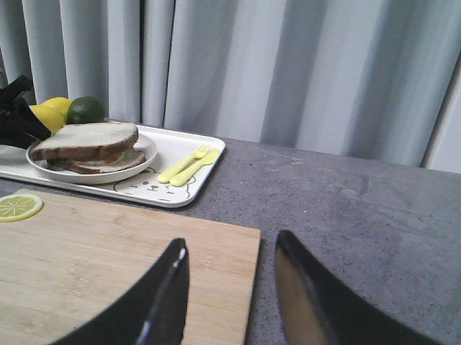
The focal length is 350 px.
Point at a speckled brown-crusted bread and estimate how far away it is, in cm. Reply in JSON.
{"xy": [88, 140], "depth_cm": 54.8}
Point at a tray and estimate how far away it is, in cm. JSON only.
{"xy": [141, 188], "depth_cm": 53.1}
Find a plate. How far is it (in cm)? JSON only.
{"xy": [145, 144], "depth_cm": 66.5}
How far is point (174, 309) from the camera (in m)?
0.085
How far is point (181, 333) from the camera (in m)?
0.095
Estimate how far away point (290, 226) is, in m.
0.485
